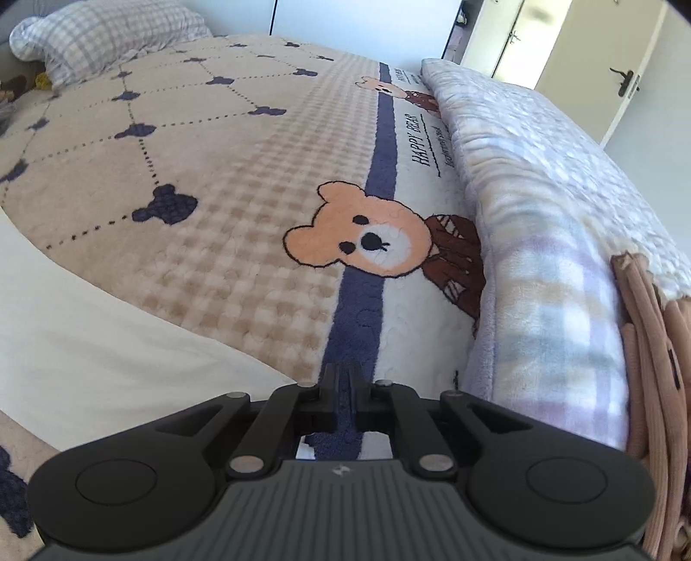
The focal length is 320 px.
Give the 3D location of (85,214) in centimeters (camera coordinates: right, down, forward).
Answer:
(-25.3, -7.8, 23.7)

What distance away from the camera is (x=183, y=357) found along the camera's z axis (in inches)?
7.12

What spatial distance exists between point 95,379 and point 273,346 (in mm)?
121

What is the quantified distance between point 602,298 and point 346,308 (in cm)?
17.8

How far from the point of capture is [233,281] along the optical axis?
0.755ft

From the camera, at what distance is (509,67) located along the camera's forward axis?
238.6 cm

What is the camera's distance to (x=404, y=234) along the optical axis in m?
0.292

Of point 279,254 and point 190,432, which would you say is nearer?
point 190,432

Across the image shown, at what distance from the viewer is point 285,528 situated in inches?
1.56

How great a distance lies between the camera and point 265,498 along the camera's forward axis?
46 millimetres

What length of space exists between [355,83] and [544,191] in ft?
2.003

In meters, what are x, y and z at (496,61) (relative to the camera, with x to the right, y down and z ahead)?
(1.641, -2.435, 2.423)

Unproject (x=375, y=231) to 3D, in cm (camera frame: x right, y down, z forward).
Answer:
(3.1, -5.6, 28.8)

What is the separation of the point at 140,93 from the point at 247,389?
0.633 m

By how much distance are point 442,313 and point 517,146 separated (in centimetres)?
25.3

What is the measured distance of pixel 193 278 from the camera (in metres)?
0.224

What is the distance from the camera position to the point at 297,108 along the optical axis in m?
0.481

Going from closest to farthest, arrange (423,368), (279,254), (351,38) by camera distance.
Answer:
(423,368), (279,254), (351,38)

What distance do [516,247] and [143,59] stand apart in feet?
3.545

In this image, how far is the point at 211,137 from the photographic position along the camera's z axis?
364 millimetres

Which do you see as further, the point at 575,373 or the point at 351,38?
the point at 351,38

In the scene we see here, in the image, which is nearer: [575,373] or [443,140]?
[575,373]

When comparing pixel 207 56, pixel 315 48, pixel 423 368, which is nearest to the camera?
pixel 423 368
